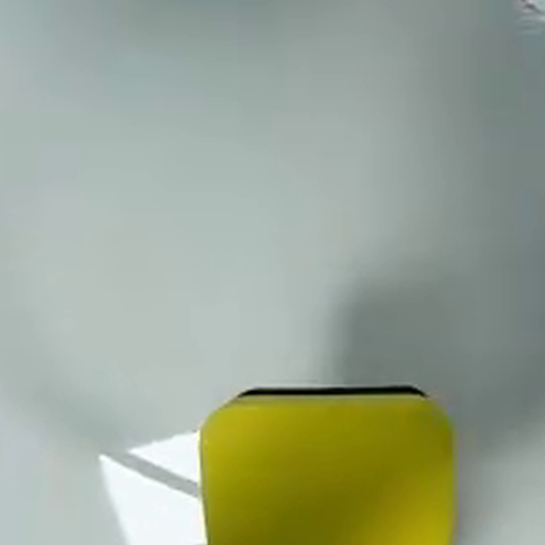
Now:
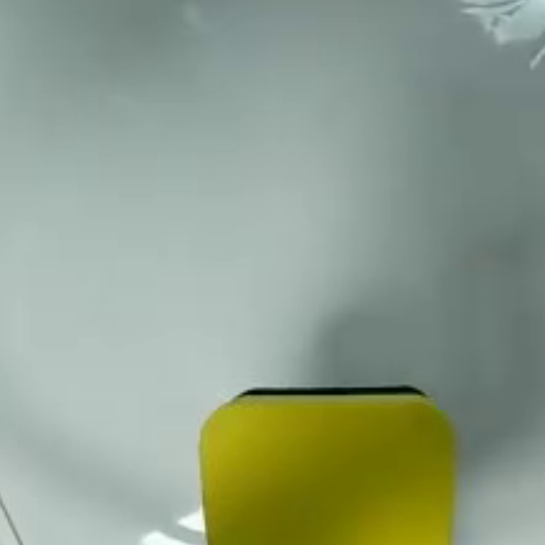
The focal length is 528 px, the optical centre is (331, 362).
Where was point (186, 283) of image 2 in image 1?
[38, 352]
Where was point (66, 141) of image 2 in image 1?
out of view
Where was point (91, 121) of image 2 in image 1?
out of view
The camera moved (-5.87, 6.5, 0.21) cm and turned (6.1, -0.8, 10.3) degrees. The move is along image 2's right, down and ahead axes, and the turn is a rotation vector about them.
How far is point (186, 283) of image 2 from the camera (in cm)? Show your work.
In image 1: (38, 352)
Lens distortion: too large to triangulate
Depth by eye ~ 18.5 cm
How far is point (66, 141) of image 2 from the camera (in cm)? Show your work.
In image 1: out of view, so can't triangulate
Depth by eye ~ 18.8 cm
